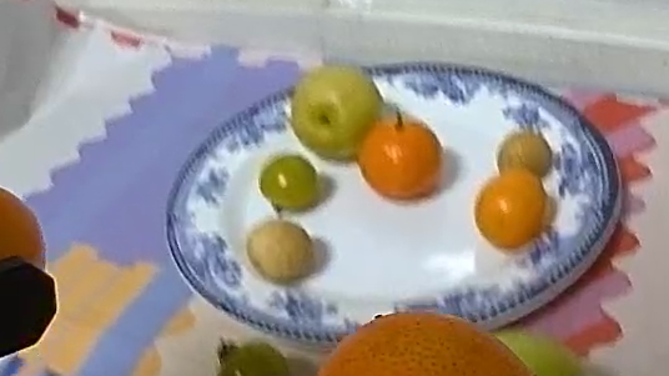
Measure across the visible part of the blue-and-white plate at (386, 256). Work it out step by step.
Real span ≈ 21.9 cm
Edge pixels: (167, 224), (619, 178)
Span in the image = sqrt((619 - 167)^2 + (224 - 178)^2) = 454 px
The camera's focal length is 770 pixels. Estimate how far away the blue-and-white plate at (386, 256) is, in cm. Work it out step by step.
Distance = focal length * real span / span in the image = 770 * 21.9 / 454 = 37.1 cm
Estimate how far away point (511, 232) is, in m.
0.332
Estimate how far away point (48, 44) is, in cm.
49.6
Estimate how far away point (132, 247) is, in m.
0.365
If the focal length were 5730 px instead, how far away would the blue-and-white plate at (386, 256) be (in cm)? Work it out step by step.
Distance = focal length * real span / span in the image = 5730 * 21.9 / 454 = 276.4 cm
